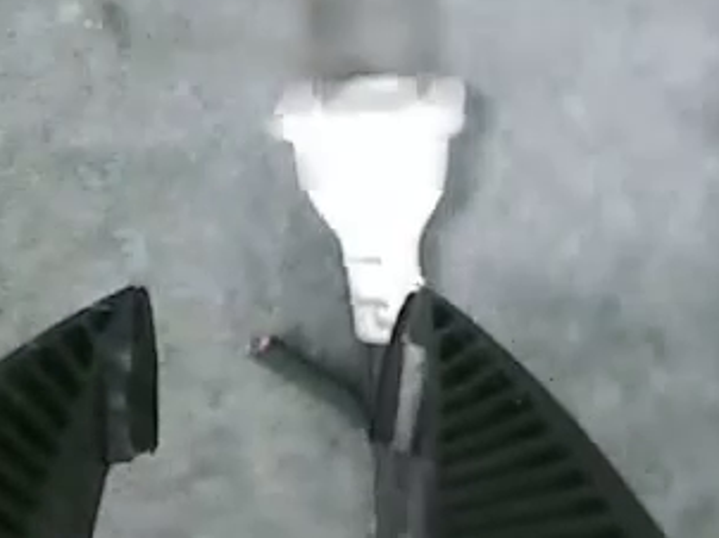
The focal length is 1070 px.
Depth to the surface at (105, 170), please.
By my estimate, the surface at (105, 170) is 162 millimetres from the camera.
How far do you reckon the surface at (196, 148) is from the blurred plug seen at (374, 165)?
Measured in 3D, the distance from the surface at (196, 148) to the blurred plug seen at (374, 165) is 27 millimetres.
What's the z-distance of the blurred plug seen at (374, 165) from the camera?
In this image, the depth of the blurred plug seen at (374, 165) is roughly 154 millimetres.
